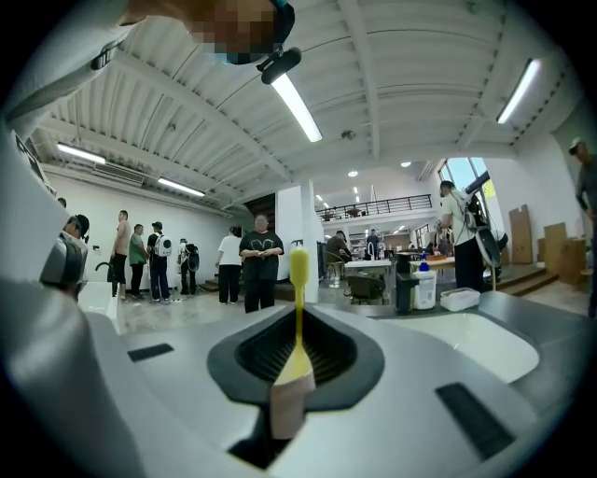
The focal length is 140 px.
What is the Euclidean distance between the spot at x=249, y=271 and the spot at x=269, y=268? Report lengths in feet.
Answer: 0.7 ft.
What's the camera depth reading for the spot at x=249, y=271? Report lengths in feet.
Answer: 4.5 ft.
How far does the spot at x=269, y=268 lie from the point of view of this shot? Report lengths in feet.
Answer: 4.5 ft.
